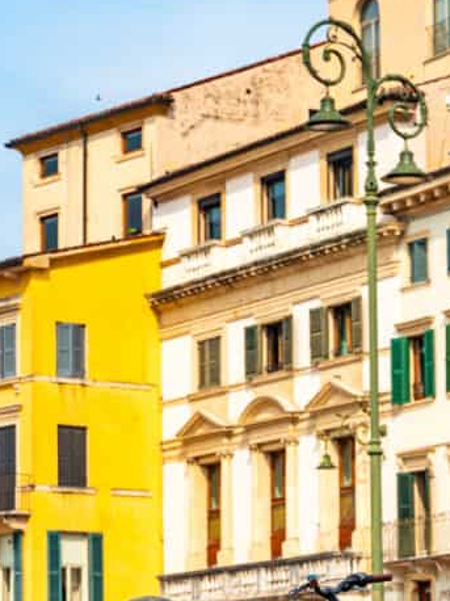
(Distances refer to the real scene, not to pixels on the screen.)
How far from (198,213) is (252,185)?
284cm

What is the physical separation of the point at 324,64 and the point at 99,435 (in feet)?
33.9

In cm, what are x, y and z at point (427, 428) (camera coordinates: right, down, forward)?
(406, 257, 5250)

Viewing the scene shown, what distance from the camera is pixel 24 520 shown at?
6162cm

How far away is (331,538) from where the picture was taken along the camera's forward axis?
181ft

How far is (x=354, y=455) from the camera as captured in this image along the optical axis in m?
55.0

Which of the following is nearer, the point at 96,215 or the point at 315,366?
the point at 315,366

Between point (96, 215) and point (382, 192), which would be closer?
point (382, 192)

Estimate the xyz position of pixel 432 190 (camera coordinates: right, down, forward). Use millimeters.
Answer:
(4099, -2161, 51950)

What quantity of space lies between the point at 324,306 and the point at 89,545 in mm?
9834

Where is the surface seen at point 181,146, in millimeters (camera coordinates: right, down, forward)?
(-1072, -3802, 64683)

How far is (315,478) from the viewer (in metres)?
56.2

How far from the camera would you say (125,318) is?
6303 centimetres

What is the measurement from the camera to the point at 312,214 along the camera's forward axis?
185 ft

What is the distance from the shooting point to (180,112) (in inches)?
2553

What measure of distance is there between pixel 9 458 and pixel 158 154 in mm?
8442

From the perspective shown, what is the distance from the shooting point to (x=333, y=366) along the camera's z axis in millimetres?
55954

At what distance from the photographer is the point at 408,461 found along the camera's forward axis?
52984mm

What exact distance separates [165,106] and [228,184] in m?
5.61

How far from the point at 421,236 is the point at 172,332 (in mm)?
11161
